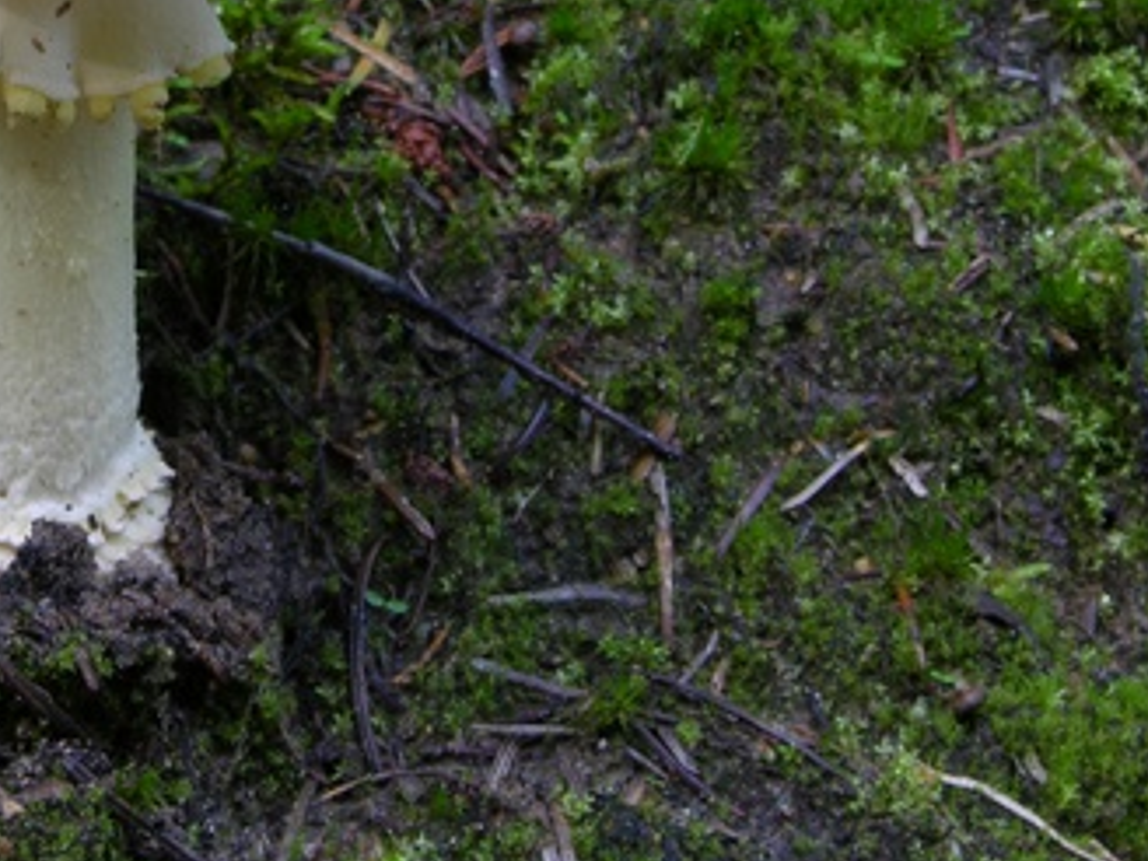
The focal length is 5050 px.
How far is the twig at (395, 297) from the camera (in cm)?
76.8
